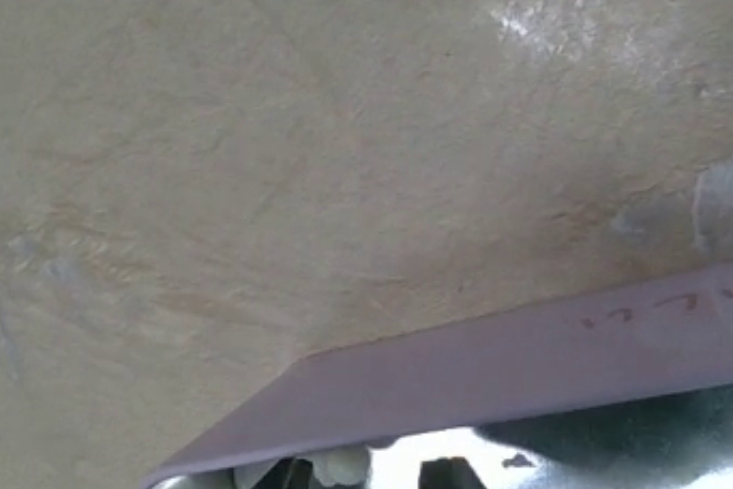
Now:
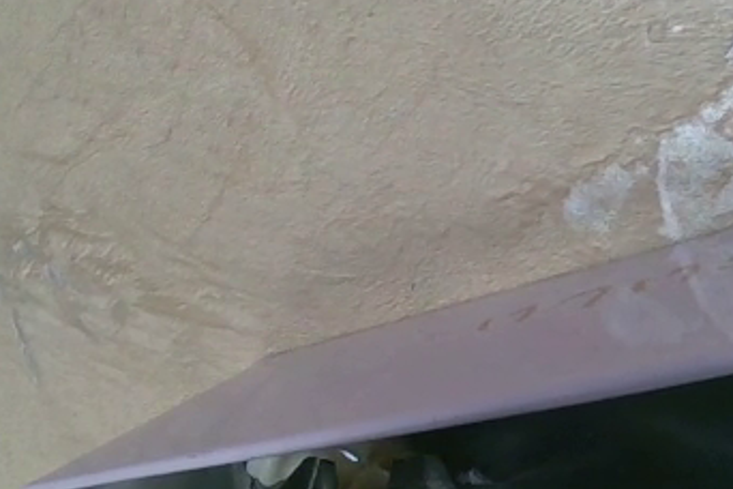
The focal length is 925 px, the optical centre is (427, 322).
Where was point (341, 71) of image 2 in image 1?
[413, 100]
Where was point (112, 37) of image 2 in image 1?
[165, 48]
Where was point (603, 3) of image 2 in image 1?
[661, 65]
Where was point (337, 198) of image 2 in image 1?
[393, 209]
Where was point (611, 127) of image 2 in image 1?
[658, 164]
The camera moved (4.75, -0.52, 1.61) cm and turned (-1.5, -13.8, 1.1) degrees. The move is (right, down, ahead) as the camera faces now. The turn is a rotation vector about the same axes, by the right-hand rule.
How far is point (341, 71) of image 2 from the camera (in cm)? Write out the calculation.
In image 1: (413, 100)
Lens distortion: small
Without the rotation = (413, 100) rotated by (1.5, 13.8, -1.1) degrees = (635, 66)
Disparity in x = 635 - 341 = 294 px
Pixels from centre = 635 - 427 = 208 px
Depth = (focal length * move right - pixels from centre * move ahead) / disparity = (925 * 4.75 - 208 * 1.61) / 294 = (4393.75 - 334.88) / 294 = 4058.87 / 294 = 13.8 cm
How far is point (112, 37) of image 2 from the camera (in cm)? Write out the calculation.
In image 1: (165, 48)
Lens distortion: small
Without the rotation = (165, 48) rotated by (1.5, 13.8, -1.1) degrees = (388, 35)
Disparity in x = 388 - 112 = 276 px
Pixels from centre = 388 - 427 = -39 px
Depth = (focal length * move right - pixels from centre * move ahead) / disparity = (925 * 4.75 - (-39) * 1.61) / 276 = (4393.75 - (-62.79)) / 276 = 4456.54 / 276 = 16.1 cm
